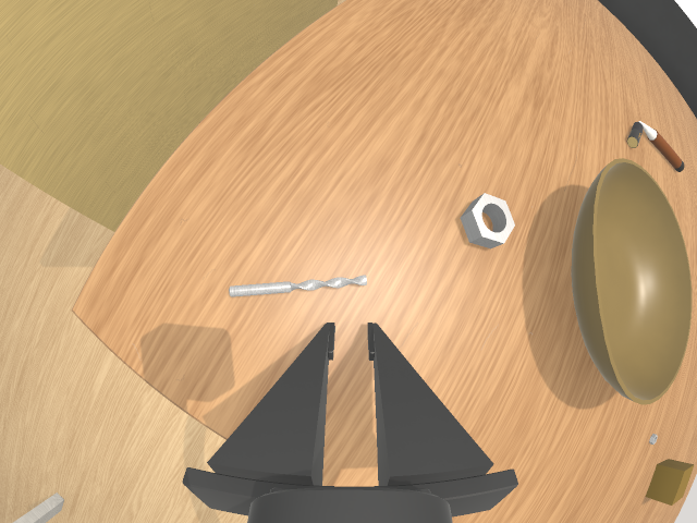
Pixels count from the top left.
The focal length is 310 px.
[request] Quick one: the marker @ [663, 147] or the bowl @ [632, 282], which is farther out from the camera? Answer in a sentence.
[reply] The marker, it's more distant.
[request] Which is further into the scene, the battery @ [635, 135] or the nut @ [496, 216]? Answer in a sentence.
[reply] That would be the battery.
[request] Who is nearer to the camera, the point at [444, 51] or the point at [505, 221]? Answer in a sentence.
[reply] The point at [505, 221] is nearer.
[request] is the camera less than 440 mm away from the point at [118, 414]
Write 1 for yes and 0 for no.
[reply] 0
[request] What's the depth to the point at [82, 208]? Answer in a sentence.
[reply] It's roughly 424 mm from the lens.
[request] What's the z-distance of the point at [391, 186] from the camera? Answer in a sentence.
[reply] The camera is 163 mm from the point at [391, 186].
